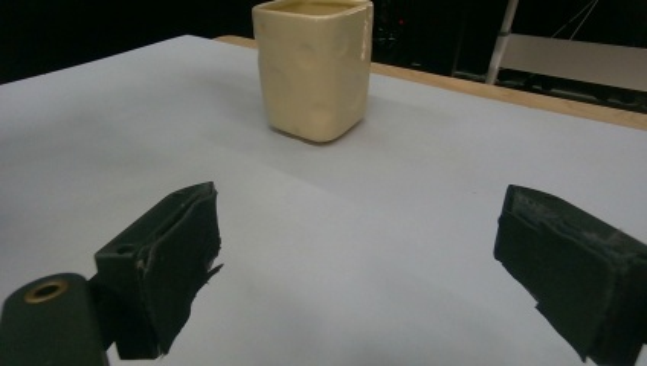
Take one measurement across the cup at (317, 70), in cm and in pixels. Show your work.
Physical size ≈ 9.6 cm
Opposite edges: (260, 70), (368, 70)
Size in the image = 368 − 260 = 108 px
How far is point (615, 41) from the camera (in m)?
1.39
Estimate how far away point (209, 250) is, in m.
0.09
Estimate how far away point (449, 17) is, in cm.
151.6
